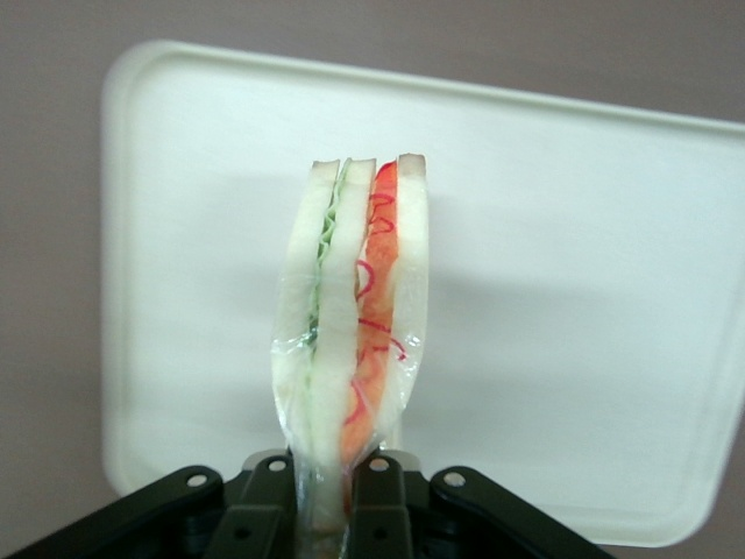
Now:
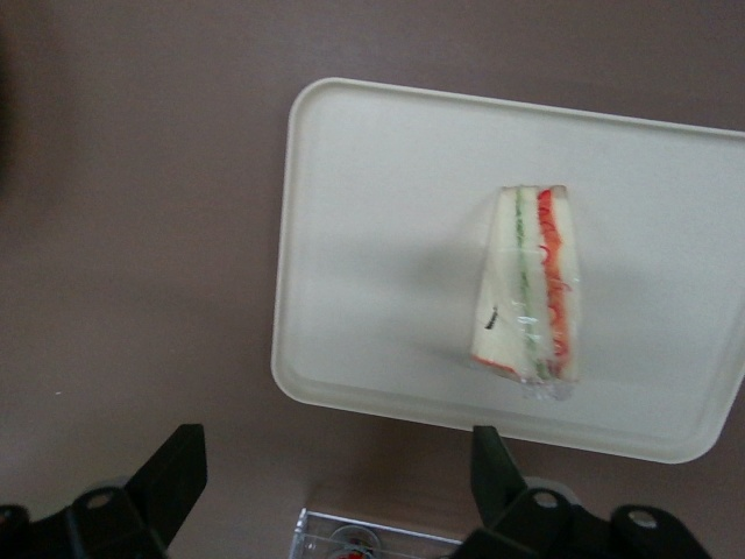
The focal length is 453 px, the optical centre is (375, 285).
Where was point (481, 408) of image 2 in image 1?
hidden
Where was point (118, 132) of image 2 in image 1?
out of view
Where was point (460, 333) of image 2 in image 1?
hidden
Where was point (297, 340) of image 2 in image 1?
[149, 420]
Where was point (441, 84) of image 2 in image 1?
[327, 57]
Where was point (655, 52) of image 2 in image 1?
[600, 19]
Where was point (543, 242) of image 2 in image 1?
moved
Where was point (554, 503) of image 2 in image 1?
on the gripper
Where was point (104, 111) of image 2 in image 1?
out of view
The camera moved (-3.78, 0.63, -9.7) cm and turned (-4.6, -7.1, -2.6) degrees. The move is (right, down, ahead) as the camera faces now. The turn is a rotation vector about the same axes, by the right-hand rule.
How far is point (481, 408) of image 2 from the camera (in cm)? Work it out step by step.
Match in image 1: hidden, so can't triangulate
Depth by eye ≈ 39.2 cm
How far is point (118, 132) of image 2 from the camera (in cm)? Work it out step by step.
Match in image 1: out of view, so can't triangulate
Depth by eye ≈ 35.6 cm
